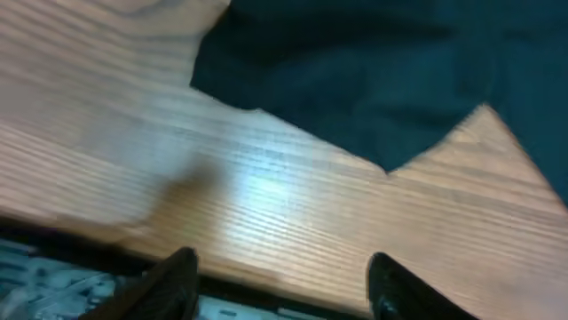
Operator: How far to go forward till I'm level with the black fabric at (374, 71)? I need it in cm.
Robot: It's 10.3 centimeters.
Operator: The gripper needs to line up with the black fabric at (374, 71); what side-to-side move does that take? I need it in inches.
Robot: 2.0 inches right, more or less.
